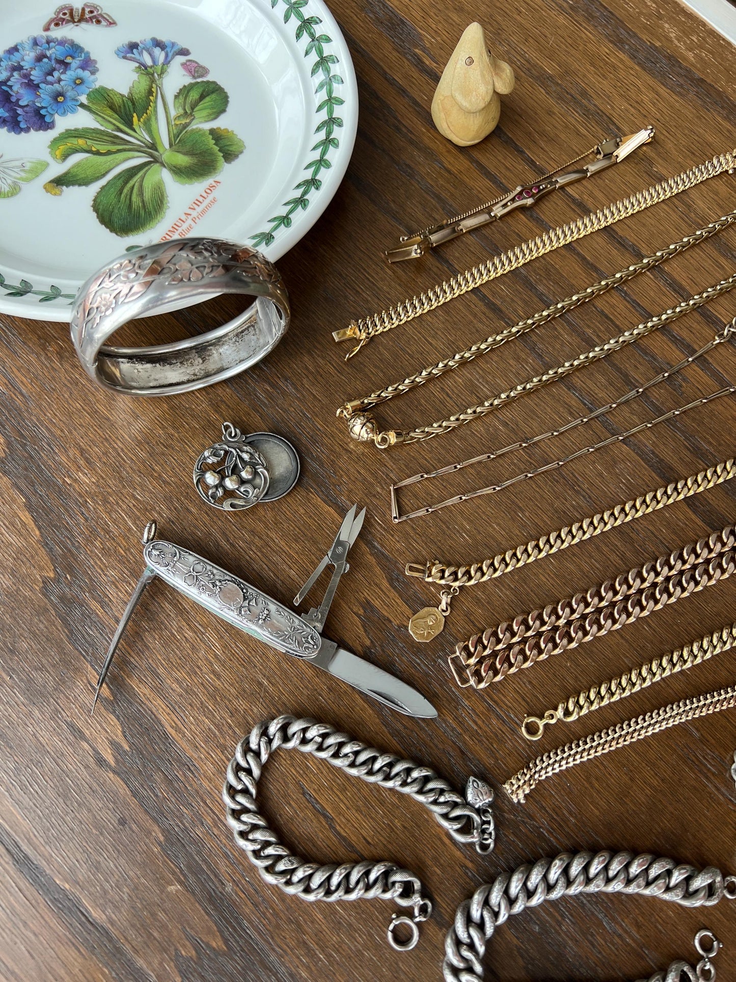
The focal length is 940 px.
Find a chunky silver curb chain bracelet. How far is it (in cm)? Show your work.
Location: (372, 771)
Edge pixels: (225, 783), (488, 851)
Apparent size = √((488 - 225)² + (851 - 783)²) = 272 px
Physical size ≈ 8.1 cm
Distance from the camera = focal length × physical size / apparent size = 940 × 8.1 / 272 = 28.0 cm
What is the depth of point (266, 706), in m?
0.289
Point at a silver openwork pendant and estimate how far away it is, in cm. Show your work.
Location: (245, 470)
Edge pixels: (193, 480), (298, 458)
Apparent size = √((298 - 193)² + (480 - 458)²) = 107 px
Physical size ≈ 3.4 cm
Distance from the camera = focal length × physical size / apparent size = 940 × 3.4 / 107 = 29.9 cm
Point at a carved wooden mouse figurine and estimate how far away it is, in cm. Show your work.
Location: (470, 90)
Edge pixels: (458, 146), (482, 27)
Apparent size = √((482 - 458)² + (146 - 27)²) = 121 px
Physical size ≈ 4.0 cm
Distance from the camera = focal length × physical size / apparent size = 940 × 4.0 / 121 = 31.1 cm
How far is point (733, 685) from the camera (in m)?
0.296
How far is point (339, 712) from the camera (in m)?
0.290
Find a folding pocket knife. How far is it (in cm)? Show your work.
Location: (272, 614)
Edge pixels: (145, 566), (434, 708)
Apparent size = √((434 - 145)² + (708 - 566)²) = 322 px
Physical size ≈ 9.8 cm
Distance from the camera = focal length × physical size / apparent size = 940 × 9.8 / 322 = 28.6 cm
